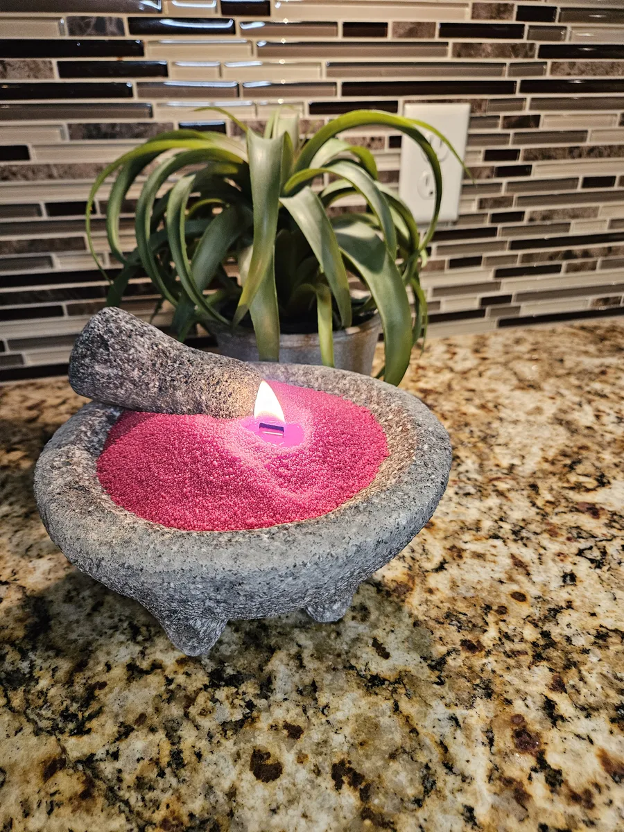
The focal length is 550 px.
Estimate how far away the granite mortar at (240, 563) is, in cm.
29.8
